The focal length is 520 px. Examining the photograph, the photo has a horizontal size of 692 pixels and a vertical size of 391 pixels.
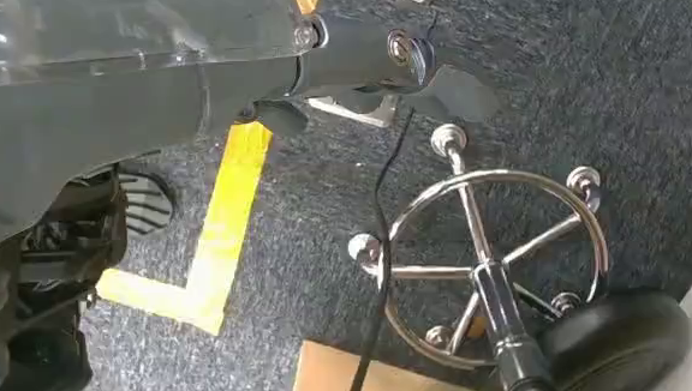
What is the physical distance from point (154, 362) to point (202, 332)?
0.365 feet

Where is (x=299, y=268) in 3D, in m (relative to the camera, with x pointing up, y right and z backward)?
(-0.116, -0.073, -0.834)

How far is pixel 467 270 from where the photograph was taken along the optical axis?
28.59 inches

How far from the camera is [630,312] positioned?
0.65m

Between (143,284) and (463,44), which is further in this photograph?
(143,284)

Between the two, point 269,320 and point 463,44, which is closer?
point 463,44

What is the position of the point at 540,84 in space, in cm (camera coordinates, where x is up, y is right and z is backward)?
(15.3, 26.7, -71.0)

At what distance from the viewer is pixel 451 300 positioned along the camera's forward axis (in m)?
0.84

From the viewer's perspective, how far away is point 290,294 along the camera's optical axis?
854mm

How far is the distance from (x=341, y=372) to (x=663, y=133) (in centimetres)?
60.6

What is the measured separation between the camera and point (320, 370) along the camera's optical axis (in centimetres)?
83.1

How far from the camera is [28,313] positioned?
0.35 metres

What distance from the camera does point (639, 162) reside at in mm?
742

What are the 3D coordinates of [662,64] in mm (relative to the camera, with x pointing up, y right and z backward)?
(180, 432, -693)

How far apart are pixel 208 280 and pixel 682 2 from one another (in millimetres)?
791

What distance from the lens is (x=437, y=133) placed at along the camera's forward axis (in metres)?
0.74

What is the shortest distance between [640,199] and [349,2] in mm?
514

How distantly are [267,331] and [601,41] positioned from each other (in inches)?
26.54

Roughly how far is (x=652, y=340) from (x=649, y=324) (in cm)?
2.4

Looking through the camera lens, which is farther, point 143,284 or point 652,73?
point 143,284

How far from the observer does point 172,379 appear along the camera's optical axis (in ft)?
3.04
